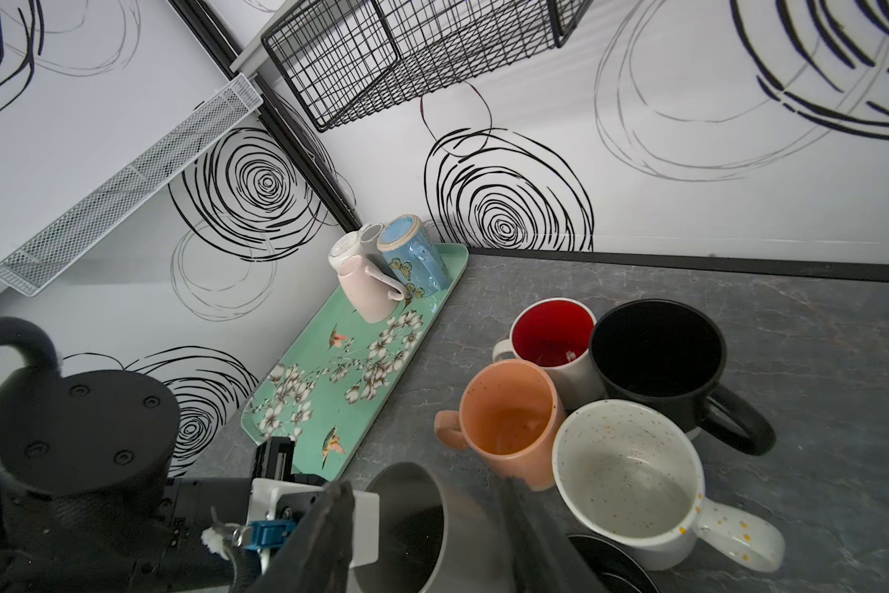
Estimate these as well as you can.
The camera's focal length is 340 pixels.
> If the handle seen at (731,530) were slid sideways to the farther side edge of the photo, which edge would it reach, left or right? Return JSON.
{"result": "left"}
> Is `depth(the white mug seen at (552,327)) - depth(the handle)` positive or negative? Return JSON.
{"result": "positive"}
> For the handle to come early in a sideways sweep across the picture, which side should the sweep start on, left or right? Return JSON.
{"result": "right"}
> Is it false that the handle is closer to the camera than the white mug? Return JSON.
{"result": "no"}
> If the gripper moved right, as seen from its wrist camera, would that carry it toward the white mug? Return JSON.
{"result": "yes"}
